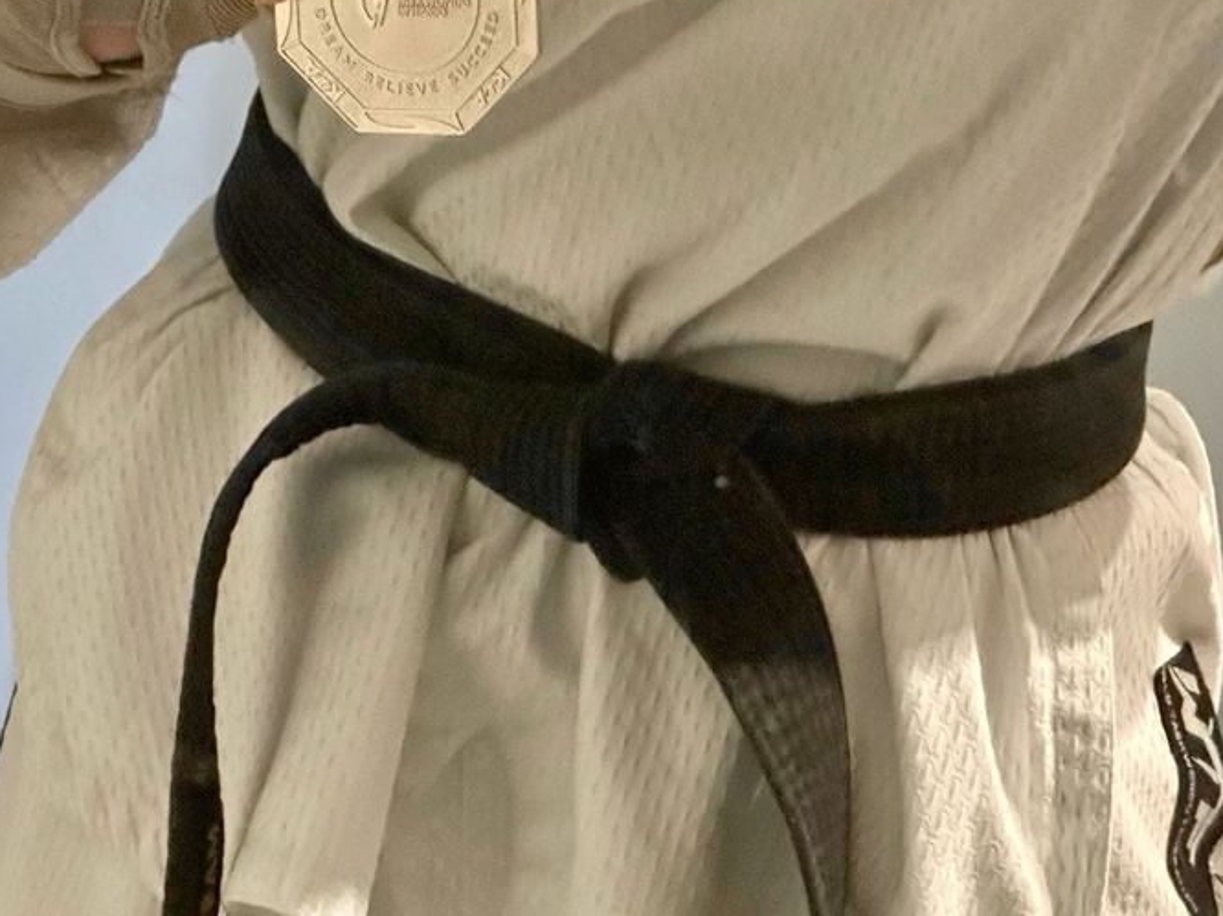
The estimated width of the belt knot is 5.3 cm.
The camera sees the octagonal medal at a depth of 57.8 cm.
